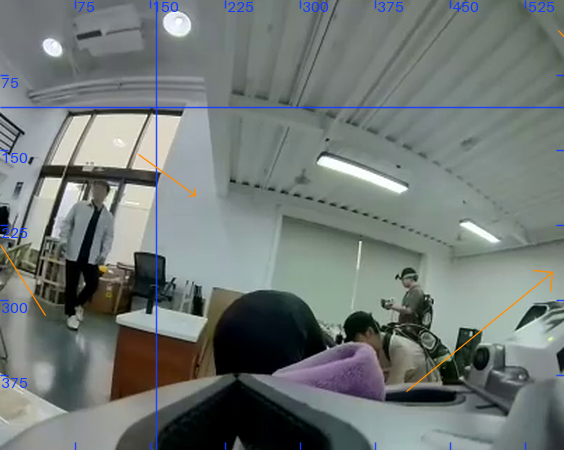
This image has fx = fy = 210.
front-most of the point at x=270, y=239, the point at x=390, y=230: The point at x=270, y=239.
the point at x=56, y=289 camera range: 1.64 metres.
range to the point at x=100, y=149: 3.74 metres.
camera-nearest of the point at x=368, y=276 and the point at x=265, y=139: The point at x=265, y=139.
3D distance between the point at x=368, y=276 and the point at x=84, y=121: 7.61 metres.
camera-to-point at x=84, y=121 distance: 3.86 metres.
